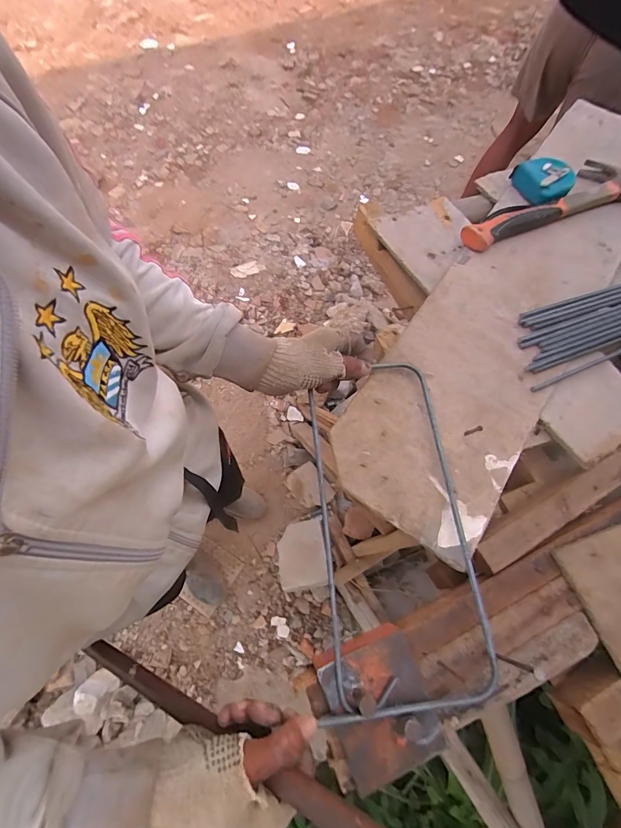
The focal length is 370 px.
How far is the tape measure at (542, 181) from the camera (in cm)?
59.7
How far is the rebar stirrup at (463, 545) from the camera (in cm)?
40.0
